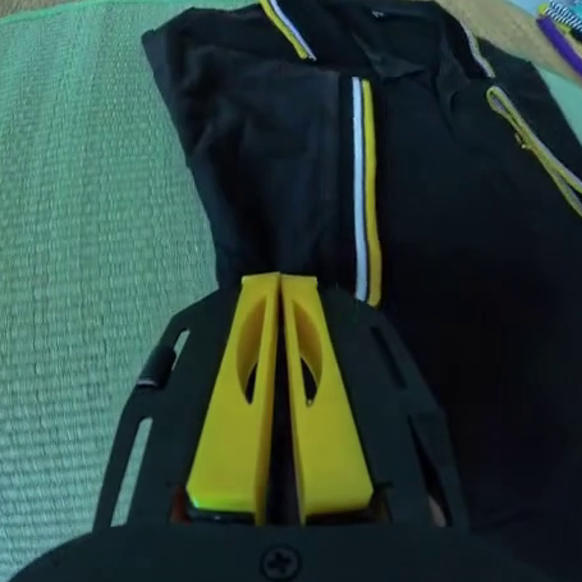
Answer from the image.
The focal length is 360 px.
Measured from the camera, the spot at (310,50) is twenty-seven centimetres away.
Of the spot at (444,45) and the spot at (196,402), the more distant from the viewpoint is the spot at (444,45).
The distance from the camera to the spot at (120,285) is nineteen centimetres.
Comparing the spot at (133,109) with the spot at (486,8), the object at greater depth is the spot at (486,8).
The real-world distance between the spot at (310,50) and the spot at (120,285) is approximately twenty-five centimetres.
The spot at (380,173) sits twenty-five centimetres from the camera.
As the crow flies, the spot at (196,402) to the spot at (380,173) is twenty-three centimetres.
